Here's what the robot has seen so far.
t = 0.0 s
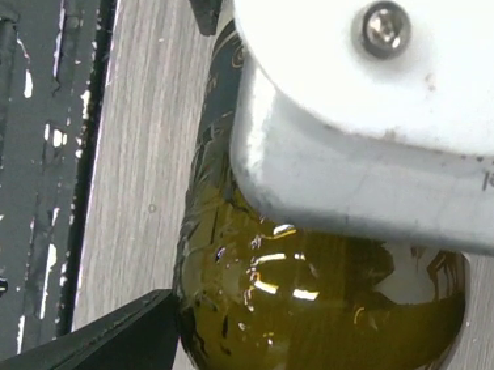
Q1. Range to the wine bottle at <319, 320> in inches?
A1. 4.1 inches

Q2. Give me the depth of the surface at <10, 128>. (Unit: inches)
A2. 12.8 inches

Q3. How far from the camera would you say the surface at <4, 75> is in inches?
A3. 12.9 inches

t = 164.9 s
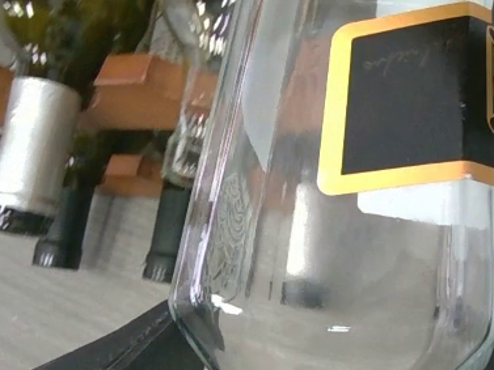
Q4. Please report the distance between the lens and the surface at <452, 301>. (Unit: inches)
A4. 4.0 inches

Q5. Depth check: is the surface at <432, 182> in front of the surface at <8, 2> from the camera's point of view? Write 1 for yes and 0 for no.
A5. 1

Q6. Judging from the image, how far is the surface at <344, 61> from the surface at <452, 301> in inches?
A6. 2.2 inches

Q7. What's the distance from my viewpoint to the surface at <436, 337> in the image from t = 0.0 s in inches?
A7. 4.3 inches

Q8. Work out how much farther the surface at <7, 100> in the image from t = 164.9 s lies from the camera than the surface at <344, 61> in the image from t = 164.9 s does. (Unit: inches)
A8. 7.1 inches

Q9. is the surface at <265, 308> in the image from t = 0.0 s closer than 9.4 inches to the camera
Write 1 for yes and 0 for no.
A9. 1

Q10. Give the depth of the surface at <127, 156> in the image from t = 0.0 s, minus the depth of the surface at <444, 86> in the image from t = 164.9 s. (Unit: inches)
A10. 8.4 inches

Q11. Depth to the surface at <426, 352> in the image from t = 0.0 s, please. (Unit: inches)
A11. 4.2 inches

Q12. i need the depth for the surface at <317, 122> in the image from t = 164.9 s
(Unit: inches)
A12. 4.8 inches

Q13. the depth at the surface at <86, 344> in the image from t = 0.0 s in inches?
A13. 4.3 inches

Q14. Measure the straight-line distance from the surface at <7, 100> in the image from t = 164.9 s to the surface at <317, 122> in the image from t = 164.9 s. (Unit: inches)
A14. 8.9 inches

